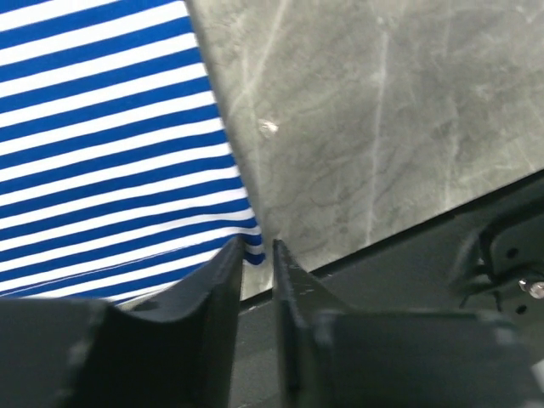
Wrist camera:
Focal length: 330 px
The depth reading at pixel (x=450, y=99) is 0.137m.
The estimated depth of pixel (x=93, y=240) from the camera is 0.144m.
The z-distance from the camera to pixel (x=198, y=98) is 0.126m.
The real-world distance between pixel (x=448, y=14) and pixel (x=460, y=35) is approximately 0.009m.
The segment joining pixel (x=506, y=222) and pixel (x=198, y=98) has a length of 0.153m.
